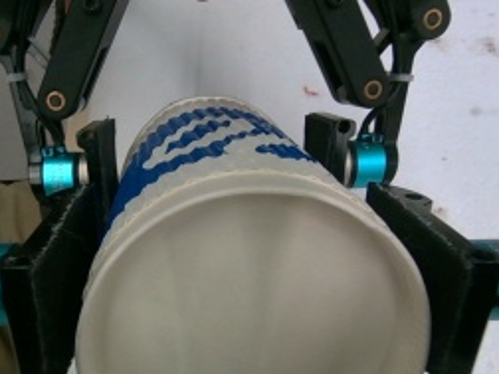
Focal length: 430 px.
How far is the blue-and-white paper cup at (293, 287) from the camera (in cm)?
7.3
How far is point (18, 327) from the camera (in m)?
0.075
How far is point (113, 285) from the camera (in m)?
0.073
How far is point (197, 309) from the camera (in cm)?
7.6
